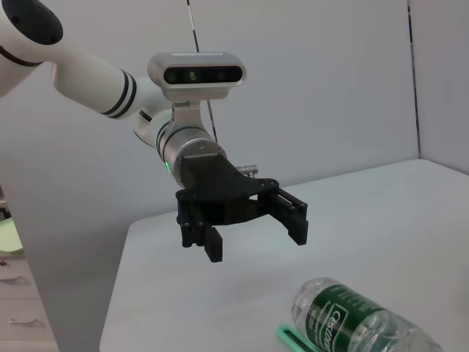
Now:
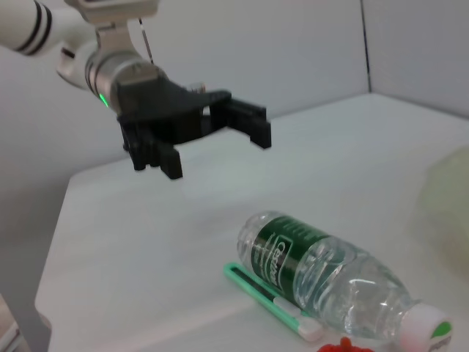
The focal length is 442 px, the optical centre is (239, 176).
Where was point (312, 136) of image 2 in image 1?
[361, 200]
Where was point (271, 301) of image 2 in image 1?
out of view
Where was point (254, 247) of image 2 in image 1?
[309, 313]
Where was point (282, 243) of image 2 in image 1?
[337, 312]
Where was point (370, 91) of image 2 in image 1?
[420, 156]
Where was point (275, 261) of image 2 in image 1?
[330, 329]
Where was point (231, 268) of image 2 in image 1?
[284, 331]
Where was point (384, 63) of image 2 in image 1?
[434, 132]
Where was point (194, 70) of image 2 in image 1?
[250, 131]
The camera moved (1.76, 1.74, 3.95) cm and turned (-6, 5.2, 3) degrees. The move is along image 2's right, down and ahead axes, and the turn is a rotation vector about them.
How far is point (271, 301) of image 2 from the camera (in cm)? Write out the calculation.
In image 1: out of view, so can't triangulate
Depth ≈ 35.2 cm
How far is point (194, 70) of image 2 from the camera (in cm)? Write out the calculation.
In image 1: (250, 131)
Lens distortion: small
Corrected for the turn = (250, 131) rotated by (6, -5.2, -3) degrees = (206, 84)
Parallax in y = 84 − 70 = 14 px
Pixels from centre = 84 − 176 = -92 px
Depth = (focal length × move down − pixels from centre × move ahead) ÷ parallax = (442 × 1.74 − (-92) × 3.95) ÷ 14 = (769.08 − (-363.4)) ÷ 14 = 1132.48 ÷ 14 = 80.9 cm
